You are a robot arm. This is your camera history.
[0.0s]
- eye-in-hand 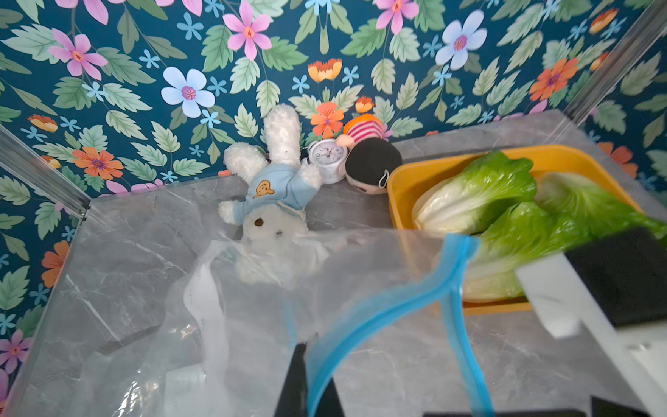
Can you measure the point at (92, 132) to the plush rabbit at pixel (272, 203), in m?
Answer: approximately 0.388 m
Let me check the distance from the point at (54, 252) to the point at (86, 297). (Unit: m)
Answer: approximately 0.164 m
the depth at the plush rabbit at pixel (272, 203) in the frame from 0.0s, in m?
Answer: approximately 0.401 m
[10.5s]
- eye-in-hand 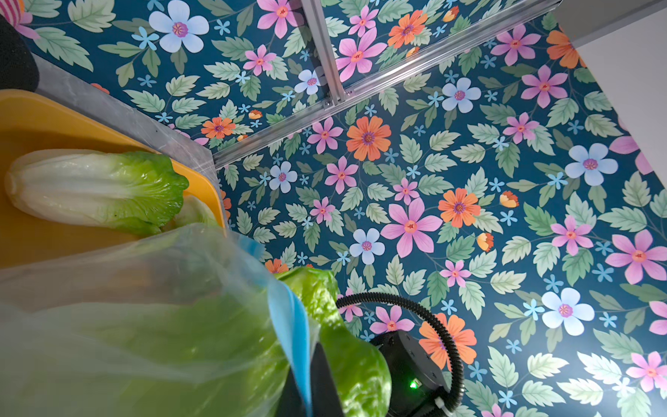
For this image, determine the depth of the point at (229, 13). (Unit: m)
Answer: approximately 0.413 m
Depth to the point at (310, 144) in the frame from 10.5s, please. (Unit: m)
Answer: approximately 0.739 m
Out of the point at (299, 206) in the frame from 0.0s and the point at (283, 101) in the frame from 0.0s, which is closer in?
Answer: the point at (299, 206) in the frame from 0.0s
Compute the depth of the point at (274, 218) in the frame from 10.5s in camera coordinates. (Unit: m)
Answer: approximately 0.731 m
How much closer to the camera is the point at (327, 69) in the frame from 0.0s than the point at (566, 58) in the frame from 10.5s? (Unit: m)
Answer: 0.183 m
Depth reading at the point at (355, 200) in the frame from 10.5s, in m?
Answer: approximately 0.697 m
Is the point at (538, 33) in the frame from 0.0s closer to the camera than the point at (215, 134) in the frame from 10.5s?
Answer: yes
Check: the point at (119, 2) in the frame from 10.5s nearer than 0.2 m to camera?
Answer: no
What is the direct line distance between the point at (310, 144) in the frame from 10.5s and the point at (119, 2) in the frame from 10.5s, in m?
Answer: approximately 0.475 m
